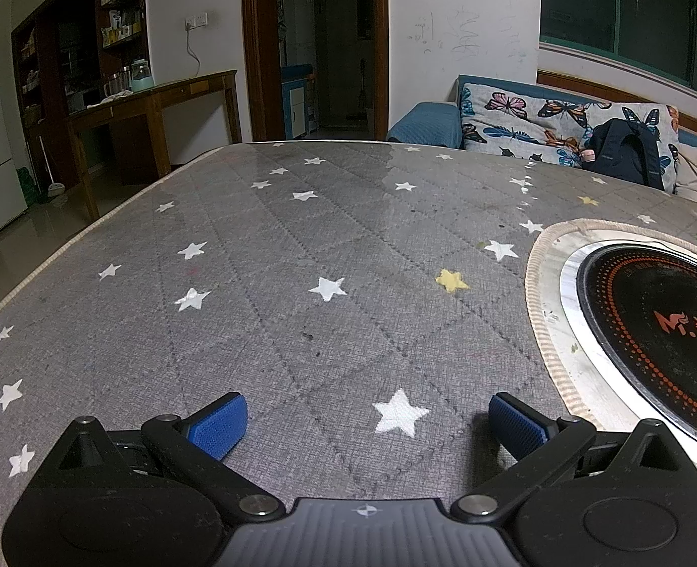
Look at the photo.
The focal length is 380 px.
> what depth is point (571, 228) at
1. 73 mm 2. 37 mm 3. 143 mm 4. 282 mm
4
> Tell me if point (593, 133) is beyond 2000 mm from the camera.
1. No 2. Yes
1
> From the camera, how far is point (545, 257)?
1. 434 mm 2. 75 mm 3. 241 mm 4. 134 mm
3
